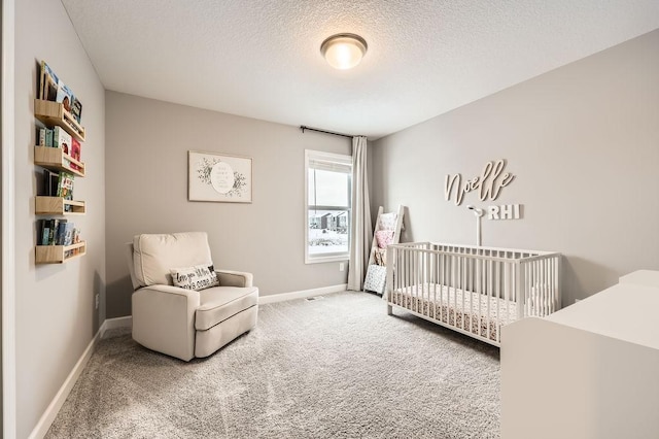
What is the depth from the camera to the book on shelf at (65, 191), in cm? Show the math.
Opposite edges: (67, 173), (65, 211)
Physical size across the view ≈ 20.4 cm
Apparent size = √((67 − 65)² + (211 − 173)²) = 38 px
Focal length ≈ 280 px
Distance from the camera = focal length × physical size / apparent size = 280 × 20.4 / 38 = 150.3 cm
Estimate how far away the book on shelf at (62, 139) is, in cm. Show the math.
Opposite edges: (55, 126), (70, 155)
Physical size across the view ≈ 17.1 cm
Apparent size = √((70 − 55)² + (155 − 126)²) = 33 px
Distance from the camera = focal length × physical size / apparent size = 280 × 17.1 / 33 = 145.1 cm
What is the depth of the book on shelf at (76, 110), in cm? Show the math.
Opposite edges: (72, 94), (78, 123)
Physical size across the view ≈ 18.4 cm
Apparent size = √((78 − 72)² + (123 − 94)²) = 30 px
Distance from the camera = focal length × physical size / apparent size = 280 × 18.4 / 30 = 171.7 cm
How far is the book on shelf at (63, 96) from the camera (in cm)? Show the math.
Opposite edges: (60, 80), (69, 111)
Physical size across the view ≈ 18.1 cm
Apparent size = √((69 − 60)² + (111 − 80)²) = 32 px
Distance from the camera = focal length × physical size / apparent size = 280 × 18.1 / 32 = 158.4 cm
